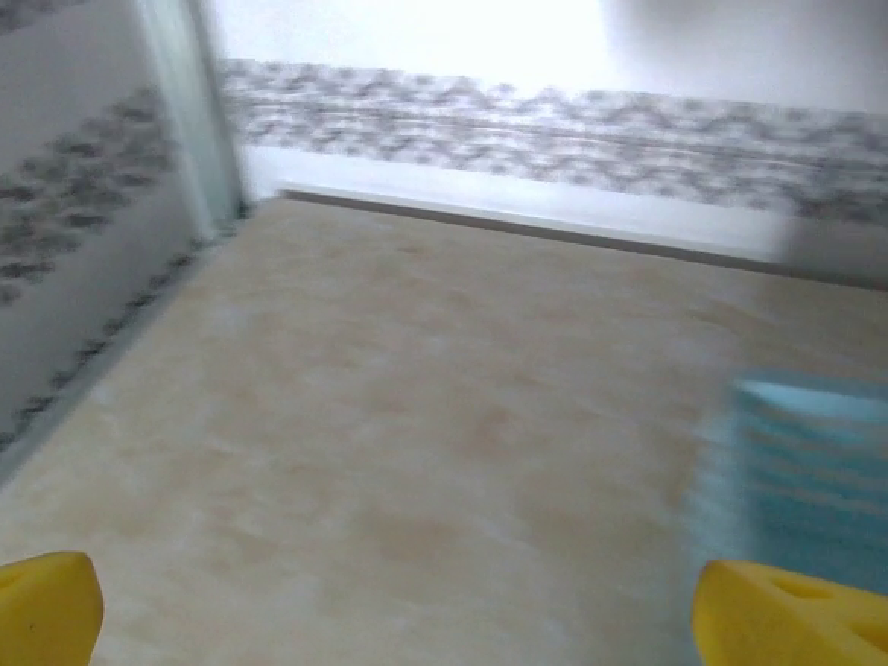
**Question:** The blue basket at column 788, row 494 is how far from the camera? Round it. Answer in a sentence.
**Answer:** I'd say 27 cm.

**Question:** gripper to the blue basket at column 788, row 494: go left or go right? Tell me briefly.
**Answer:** Right.

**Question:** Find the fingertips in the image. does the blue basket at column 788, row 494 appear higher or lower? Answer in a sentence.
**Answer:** The blue basket at column 788, row 494 is higher in the image.

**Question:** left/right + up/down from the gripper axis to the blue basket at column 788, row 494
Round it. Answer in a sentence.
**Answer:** You'd move 18 cm to the right and 10 cm down.

